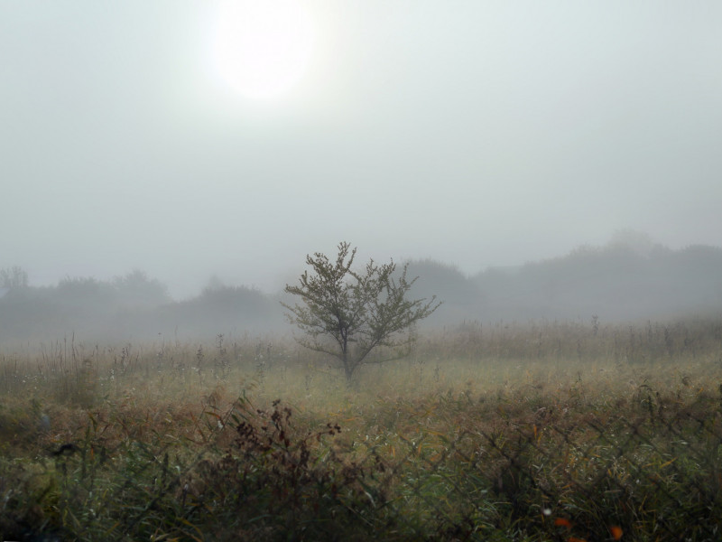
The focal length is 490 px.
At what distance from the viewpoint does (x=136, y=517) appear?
391 centimetres

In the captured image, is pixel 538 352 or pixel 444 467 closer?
pixel 444 467

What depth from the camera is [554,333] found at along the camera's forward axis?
66.2 feet

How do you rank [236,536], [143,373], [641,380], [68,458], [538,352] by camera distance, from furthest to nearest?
[538,352] > [143,373] > [641,380] > [68,458] > [236,536]

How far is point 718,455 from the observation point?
5.05 meters

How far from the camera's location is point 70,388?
31.8 ft

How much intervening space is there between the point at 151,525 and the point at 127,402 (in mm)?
4748

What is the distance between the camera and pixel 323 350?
1324 cm

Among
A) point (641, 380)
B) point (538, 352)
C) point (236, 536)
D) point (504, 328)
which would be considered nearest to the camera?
point (236, 536)

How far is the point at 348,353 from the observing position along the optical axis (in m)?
14.4

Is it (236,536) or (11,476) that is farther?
(11,476)

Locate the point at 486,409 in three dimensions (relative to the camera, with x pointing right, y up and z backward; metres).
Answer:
(2.00, -2.21, -7.87)

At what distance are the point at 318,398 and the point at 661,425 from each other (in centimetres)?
547

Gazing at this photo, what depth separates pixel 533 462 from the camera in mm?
5006

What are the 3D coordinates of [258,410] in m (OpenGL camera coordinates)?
(-1.01, -1.38, -4.87)

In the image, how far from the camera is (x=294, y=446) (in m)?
4.54

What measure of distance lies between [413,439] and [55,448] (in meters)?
4.14

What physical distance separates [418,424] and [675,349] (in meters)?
13.2

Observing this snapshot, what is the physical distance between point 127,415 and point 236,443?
314 cm

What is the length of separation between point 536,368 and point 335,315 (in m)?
5.64

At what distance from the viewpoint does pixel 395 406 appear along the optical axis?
26.9 feet

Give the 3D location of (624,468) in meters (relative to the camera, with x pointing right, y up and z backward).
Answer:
(2.55, -1.91, -4.80)

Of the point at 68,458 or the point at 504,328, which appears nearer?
the point at 68,458
